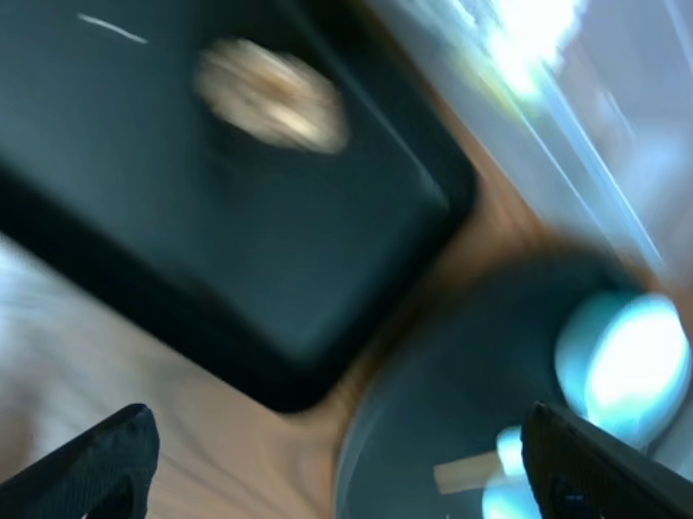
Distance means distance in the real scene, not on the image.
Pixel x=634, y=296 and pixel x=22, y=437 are 498mm apart.
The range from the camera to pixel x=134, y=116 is 233mm.
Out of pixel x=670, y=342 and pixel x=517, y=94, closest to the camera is pixel x=517, y=94.
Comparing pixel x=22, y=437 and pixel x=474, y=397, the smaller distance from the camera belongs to pixel x=22, y=437.
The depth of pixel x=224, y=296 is 280mm.
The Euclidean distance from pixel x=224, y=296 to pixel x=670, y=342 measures 395mm.
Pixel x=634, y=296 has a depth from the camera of 448mm.
